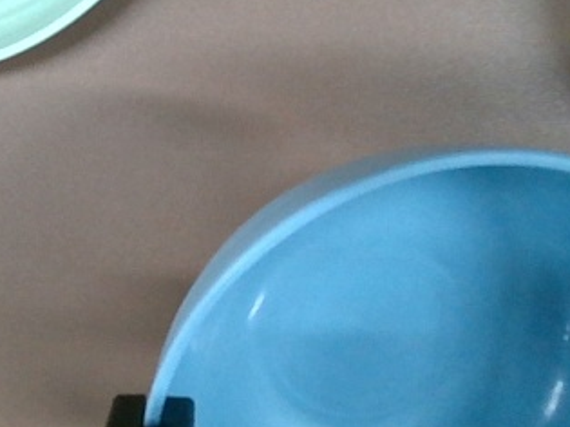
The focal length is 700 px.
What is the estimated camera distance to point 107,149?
25.6 cm

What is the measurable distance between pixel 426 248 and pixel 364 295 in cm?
2.0

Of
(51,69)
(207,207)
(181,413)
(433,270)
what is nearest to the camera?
(181,413)

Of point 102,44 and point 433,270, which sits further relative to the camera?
point 102,44

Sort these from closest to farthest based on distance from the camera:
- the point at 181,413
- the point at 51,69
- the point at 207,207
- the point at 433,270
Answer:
the point at 181,413, the point at 433,270, the point at 51,69, the point at 207,207

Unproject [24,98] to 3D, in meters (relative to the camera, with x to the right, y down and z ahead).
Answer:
(-0.096, -0.042, 0.247)

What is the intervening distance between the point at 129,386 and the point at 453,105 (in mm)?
167

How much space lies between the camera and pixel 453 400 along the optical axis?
0.20m

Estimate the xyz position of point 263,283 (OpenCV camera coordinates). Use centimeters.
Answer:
(-0.6, 1.8, 18.2)

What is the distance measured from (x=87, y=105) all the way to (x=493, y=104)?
150 millimetres

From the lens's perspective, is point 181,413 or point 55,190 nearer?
point 181,413

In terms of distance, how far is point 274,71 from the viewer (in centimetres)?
25.6

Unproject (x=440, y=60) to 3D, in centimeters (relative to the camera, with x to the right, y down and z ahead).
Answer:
(5.6, -5.6, 26.3)

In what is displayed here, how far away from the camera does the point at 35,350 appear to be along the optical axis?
272mm

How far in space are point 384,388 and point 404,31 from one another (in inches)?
5.11

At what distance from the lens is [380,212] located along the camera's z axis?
0.579 feet

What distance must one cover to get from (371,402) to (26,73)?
163 mm

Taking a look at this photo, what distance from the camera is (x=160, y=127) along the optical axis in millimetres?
256

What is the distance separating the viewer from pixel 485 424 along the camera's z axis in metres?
0.20

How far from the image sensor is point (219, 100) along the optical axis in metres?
0.26

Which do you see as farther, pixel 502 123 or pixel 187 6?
pixel 502 123

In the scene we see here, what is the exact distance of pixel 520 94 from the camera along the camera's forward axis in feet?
0.89

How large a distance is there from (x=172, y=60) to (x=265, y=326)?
112mm
